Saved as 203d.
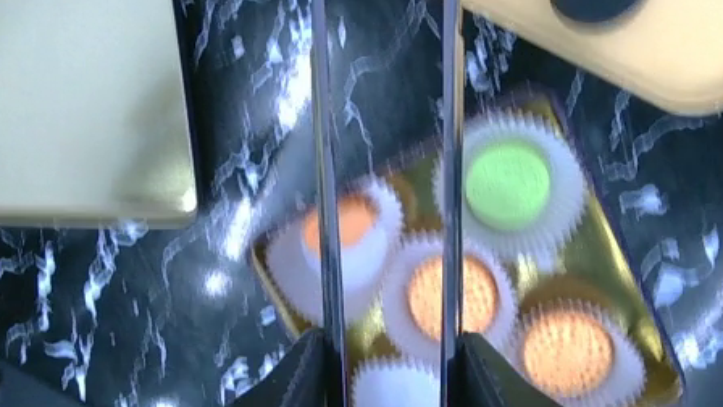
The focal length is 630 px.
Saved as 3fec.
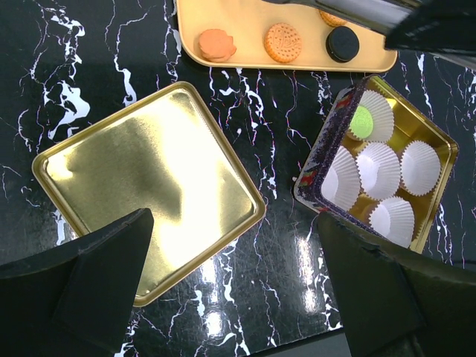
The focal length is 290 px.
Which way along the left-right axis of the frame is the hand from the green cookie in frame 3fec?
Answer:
left
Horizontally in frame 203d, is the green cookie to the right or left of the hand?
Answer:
right
